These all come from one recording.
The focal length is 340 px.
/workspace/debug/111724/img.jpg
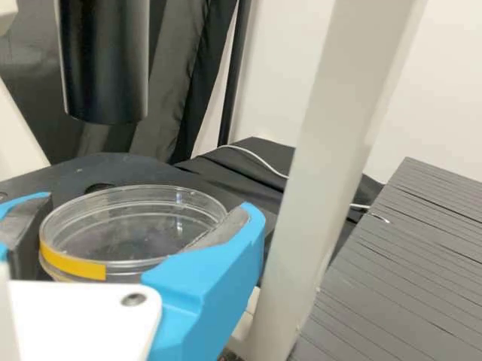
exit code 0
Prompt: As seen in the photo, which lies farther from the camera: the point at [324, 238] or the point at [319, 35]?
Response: It would be the point at [319, 35].

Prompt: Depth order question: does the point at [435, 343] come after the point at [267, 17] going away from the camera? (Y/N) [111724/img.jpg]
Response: N

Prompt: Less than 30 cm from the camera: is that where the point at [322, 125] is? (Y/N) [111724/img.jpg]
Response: Y

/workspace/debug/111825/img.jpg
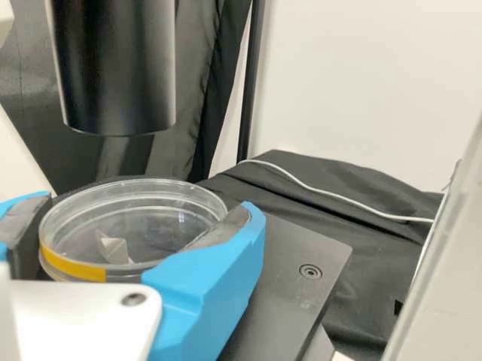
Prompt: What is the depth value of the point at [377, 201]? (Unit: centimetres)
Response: 58.2 cm or so.

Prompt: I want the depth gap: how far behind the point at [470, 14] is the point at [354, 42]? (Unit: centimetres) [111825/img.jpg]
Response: Around 15.2 cm, I think.

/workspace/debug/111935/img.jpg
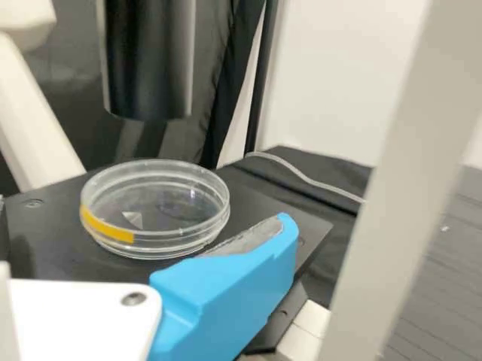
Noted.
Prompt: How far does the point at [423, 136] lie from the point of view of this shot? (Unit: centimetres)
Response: 10.5 cm, roughly.

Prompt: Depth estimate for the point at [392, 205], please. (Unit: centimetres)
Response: Approximately 11.7 cm.

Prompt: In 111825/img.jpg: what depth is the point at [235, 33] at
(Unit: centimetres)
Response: Maybe 102.2 cm.

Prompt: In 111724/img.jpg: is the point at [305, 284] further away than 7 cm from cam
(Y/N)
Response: Y

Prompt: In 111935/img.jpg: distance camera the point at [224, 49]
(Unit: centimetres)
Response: Maybe 111.2 cm.

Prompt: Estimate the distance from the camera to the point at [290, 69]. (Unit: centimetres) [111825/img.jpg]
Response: I'd estimate 102.0 cm.

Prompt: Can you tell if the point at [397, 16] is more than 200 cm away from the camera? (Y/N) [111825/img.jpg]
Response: N

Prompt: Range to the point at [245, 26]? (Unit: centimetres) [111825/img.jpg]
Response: Roughly 101.5 cm from the viewpoint.

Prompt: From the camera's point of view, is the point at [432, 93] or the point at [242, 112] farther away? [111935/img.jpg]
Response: The point at [242, 112], I'd say.

